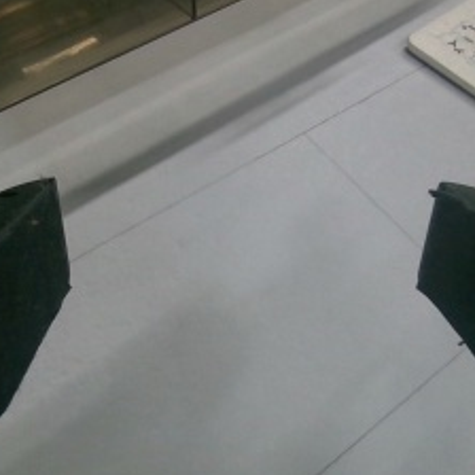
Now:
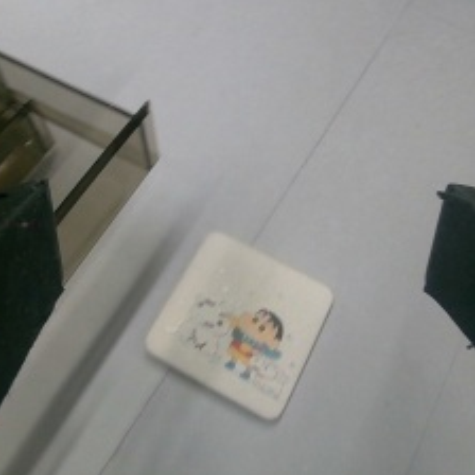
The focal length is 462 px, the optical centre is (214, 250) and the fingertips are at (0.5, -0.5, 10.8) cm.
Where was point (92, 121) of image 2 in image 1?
out of view
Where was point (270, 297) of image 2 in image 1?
out of view
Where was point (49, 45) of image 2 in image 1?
out of view
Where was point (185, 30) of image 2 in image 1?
out of view
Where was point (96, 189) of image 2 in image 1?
out of view
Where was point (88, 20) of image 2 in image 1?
out of view
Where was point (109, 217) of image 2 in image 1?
out of view
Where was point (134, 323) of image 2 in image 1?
[400, 29]
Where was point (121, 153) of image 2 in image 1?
out of view
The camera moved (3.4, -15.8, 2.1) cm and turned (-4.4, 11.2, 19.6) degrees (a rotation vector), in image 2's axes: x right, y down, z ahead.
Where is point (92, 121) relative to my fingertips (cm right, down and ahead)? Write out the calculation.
In image 1: out of view, so can't triangulate
Depth by eye ~ 16.5 cm
Right of the camera = (x - centre x) * depth / focal length = (92 - 214) * 16.5 / 462 = -4.4 cm
Down from the camera = (y - centre y) * depth / focal length = (121 - 250) * 16.5 / 462 = -4.6 cm
Offset = (right, down, depth) - fingertips = (-4.4, -4.6, 16.5) - (0.5, -0.5, 10.8) = (-4.9, -4.1, 5.7) cm
Between the fingers? no
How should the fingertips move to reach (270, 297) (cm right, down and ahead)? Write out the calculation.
In image 1: out of view, so can't triangulate
Depth by eye ~ 18.5 cm
Right of the camera = (x - centre x) * depth / focal length = (270 - 214) * 18.5 / 462 = 2.2 cm
Down from the camera = (y - centre y) * depth / focal length = (297 - 250) * 18.5 / 462 = 1.9 cm
Offset = (right, down, depth) - fingertips = (2.2, 1.9, 18.5) - (0.5, -0.5, 10.8) = (1.7, 2.4, 7.7) cm
Between the fingers? no
